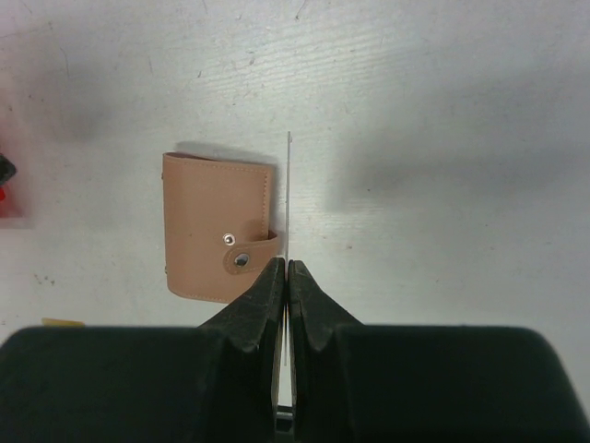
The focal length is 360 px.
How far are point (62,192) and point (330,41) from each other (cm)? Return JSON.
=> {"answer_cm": 24.1}
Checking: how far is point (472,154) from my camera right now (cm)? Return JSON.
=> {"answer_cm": 20.5}
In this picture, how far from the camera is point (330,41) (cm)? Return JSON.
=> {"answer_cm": 20.4}
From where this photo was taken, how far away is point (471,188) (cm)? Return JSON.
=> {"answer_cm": 21.1}
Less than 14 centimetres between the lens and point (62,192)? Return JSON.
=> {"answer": false}
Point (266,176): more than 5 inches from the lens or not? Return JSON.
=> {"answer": true}
